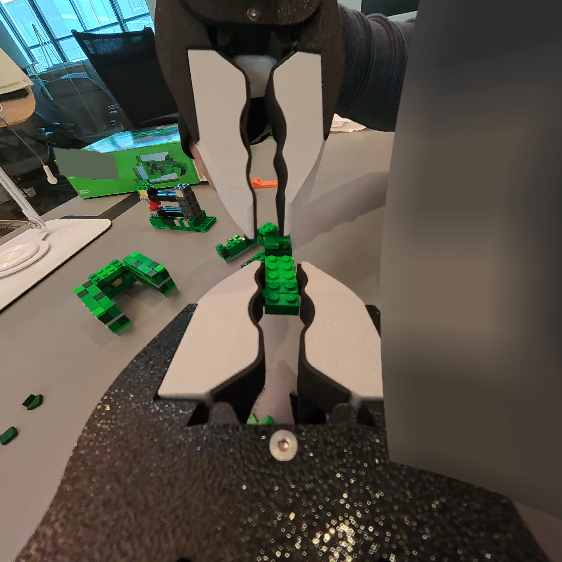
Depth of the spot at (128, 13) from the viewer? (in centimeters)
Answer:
343.7 cm
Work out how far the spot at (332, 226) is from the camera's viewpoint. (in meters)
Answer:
0.302 m
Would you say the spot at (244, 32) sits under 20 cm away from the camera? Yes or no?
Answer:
yes
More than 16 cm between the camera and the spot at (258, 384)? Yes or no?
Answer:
no
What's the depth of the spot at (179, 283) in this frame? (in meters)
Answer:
0.261 m
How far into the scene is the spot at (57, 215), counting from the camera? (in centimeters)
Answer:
45.3 cm
